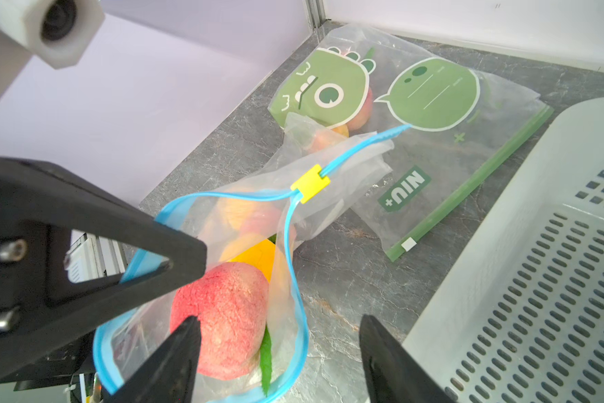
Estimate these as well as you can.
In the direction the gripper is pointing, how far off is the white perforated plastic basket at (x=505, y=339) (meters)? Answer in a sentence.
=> Projected onto the approach axis, the distance from the fingertips to the white perforated plastic basket at (x=505, y=339) comes to 0.082 meters.
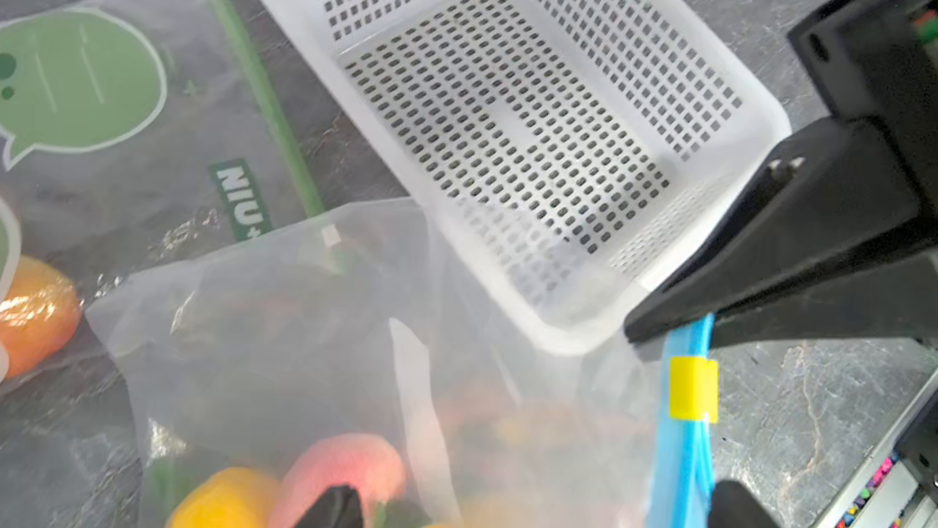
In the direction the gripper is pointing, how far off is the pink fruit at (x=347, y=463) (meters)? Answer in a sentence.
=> Projected onto the approach axis, the distance from the fingertips to the pink fruit at (x=347, y=463) comes to 0.123 meters.
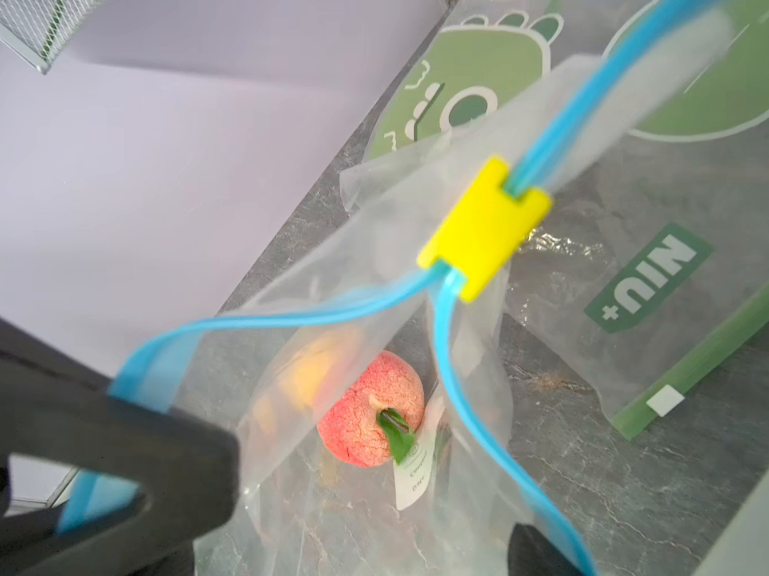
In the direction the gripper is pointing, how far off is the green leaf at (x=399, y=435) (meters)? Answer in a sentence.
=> Projected onto the approach axis, the distance from the fingertips to the green leaf at (x=399, y=435) comes to 0.157 meters.
